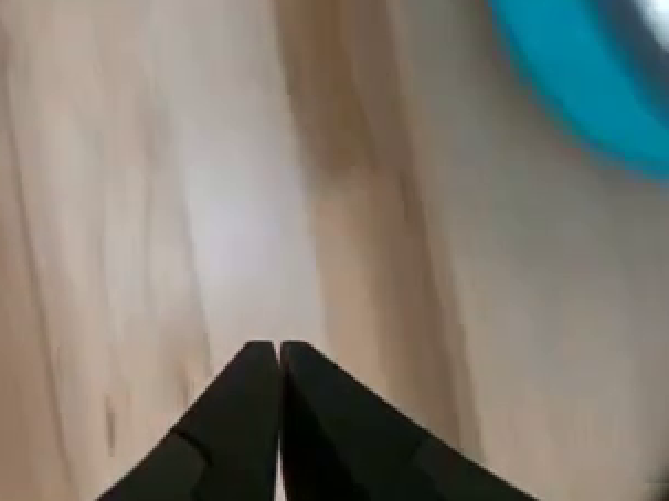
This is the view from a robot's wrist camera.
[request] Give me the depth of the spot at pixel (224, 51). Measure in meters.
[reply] About 0.257 meters.
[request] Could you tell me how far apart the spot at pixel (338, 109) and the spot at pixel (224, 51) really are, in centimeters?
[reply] About 4.7 centimeters.
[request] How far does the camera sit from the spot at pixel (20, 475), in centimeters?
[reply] About 22.4 centimeters.
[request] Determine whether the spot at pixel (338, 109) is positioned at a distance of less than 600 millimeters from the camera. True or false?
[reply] True.
